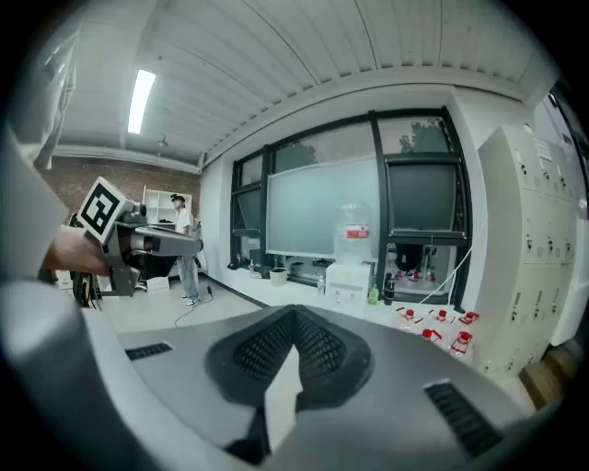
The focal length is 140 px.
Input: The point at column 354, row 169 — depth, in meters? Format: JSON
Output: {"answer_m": 1.47}
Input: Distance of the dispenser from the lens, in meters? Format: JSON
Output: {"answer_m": 0.87}
